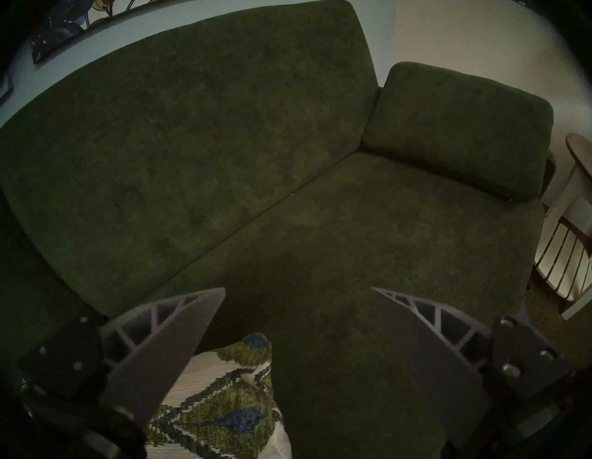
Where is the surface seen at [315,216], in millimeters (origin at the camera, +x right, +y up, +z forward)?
(49, 34, 530)

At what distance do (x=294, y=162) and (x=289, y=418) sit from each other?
506mm

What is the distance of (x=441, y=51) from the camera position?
43.85 inches

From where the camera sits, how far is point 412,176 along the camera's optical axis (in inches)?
22.61

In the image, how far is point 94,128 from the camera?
0.303 meters

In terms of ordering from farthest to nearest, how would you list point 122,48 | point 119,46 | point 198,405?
point 119,46, point 122,48, point 198,405

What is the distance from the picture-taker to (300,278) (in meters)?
0.420

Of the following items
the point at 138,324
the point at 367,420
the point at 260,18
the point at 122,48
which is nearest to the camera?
the point at 138,324

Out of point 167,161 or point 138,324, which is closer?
point 138,324

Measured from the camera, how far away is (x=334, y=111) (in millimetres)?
576

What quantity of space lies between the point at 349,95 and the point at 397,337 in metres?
0.664

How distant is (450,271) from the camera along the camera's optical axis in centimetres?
38.7

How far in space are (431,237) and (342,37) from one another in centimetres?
57.2

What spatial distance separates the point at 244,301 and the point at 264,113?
1.272 ft

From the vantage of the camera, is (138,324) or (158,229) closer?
(138,324)

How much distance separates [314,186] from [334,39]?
0.396 m

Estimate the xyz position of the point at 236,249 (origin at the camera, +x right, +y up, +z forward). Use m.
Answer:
(-0.130, -0.041, 0.492)

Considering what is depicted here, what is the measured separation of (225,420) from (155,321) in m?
0.149

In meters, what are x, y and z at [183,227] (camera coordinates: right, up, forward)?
(-0.222, 0.007, 0.434)

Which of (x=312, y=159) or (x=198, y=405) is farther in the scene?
(x=312, y=159)

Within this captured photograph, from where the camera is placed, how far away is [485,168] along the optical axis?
0.458 metres

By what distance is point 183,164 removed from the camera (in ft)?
1.314

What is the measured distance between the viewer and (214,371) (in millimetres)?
180
